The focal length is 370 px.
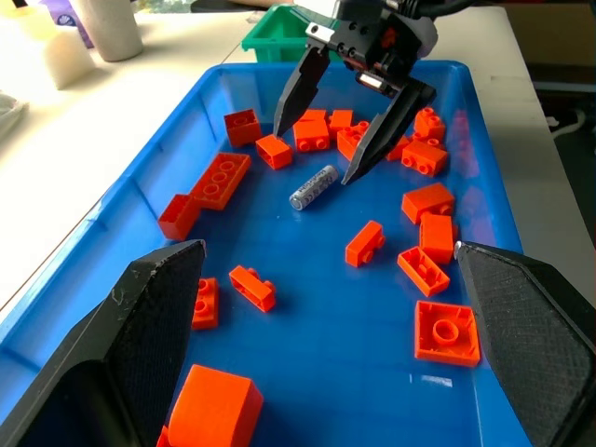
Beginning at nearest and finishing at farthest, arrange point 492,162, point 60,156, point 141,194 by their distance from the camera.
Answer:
point 492,162
point 141,194
point 60,156

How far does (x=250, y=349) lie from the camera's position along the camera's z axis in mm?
206

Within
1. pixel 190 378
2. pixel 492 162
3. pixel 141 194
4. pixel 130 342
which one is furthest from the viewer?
pixel 141 194

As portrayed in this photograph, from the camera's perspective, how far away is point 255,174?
0.311 m

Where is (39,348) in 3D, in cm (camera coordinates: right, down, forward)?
(-12.3, 5.9, 17.5)

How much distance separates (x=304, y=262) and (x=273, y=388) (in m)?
0.083

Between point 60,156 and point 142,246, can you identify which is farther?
point 60,156

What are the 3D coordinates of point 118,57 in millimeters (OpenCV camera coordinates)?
(-263, -250, 543)

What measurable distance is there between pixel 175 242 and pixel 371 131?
155 millimetres

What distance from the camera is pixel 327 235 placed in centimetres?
25.7

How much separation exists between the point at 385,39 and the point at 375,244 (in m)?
0.129

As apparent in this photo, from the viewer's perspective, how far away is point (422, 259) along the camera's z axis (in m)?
0.222

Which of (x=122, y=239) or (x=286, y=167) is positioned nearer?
(x=122, y=239)

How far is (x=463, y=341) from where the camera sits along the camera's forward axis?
7.32 inches

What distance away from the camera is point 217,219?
27.9 cm

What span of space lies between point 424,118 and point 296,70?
0.121m

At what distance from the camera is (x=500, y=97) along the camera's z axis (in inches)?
15.04

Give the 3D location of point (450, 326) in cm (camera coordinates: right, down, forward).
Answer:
(7.9, 5.2, 18.9)

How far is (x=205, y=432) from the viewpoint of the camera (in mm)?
153

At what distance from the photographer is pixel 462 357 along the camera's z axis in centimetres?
17.8

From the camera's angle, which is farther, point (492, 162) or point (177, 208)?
point (177, 208)

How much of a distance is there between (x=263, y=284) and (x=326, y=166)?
4.65 inches

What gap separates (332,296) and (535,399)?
0.158m
